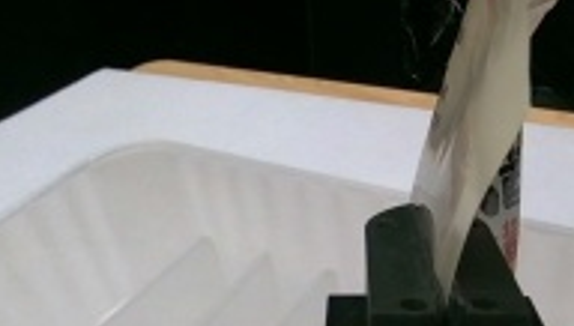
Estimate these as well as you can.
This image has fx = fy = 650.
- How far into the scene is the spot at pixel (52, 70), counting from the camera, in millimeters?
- Roughly 1306mm from the viewpoint.
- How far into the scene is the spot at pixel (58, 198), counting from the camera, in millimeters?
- Roughly 229mm from the viewpoint.
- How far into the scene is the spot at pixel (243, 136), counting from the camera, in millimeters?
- Roughly 443mm from the viewpoint.
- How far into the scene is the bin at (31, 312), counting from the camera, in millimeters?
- Roughly 219mm from the viewpoint.
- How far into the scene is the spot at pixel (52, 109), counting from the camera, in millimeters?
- Roughly 528mm from the viewpoint.
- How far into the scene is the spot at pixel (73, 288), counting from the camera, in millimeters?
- Roughly 232mm from the viewpoint.
